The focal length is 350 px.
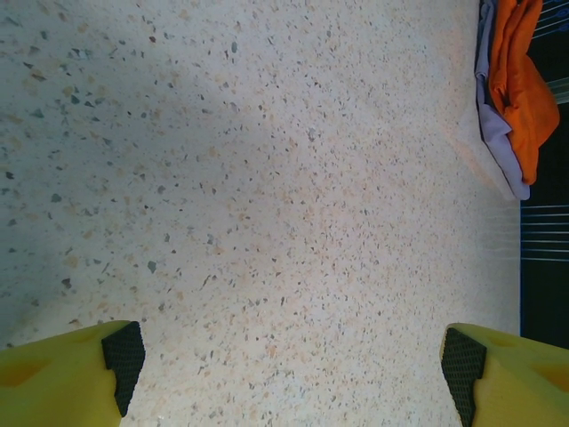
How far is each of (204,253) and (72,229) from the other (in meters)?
0.050

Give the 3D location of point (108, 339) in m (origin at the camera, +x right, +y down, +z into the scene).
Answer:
(-0.041, 0.029, 0.079)

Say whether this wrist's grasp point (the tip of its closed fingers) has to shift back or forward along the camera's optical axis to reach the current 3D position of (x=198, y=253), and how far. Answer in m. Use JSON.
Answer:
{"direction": "forward", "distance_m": 0.048}

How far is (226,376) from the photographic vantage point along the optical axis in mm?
148

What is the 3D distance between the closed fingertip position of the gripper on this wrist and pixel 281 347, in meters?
0.087

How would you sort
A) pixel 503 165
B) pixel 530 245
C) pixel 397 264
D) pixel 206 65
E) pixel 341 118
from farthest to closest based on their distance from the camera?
pixel 530 245, pixel 503 165, pixel 397 264, pixel 341 118, pixel 206 65

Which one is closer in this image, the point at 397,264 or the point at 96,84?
the point at 96,84

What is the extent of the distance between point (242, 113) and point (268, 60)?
3.6 centimetres

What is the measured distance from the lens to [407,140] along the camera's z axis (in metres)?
0.297

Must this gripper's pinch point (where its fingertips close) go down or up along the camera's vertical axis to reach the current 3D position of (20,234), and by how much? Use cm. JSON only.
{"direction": "up", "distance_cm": 2.8}

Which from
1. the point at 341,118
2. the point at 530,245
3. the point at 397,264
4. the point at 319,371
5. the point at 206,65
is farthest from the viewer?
the point at 530,245

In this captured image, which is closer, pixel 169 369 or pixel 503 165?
pixel 169 369

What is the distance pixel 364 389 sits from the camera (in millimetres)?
229

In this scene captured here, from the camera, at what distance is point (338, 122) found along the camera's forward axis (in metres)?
0.220

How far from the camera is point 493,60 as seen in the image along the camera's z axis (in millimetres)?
471

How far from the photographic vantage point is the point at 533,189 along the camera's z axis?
731 millimetres

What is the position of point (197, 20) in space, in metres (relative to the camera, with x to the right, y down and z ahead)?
(-0.037, -0.081, 0.145)

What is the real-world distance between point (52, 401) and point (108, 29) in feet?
0.375

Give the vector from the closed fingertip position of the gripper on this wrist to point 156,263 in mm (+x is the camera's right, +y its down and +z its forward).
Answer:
(-49, -16, 34)

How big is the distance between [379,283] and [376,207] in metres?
0.055

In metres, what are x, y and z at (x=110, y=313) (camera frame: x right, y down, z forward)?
(-0.058, 0.034, 0.115)

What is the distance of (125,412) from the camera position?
88mm

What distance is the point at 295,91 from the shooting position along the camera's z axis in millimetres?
190

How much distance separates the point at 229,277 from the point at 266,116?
8.0cm

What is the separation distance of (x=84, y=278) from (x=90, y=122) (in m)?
0.051

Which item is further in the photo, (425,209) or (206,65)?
(425,209)

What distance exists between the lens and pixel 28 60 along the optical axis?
10.1 cm
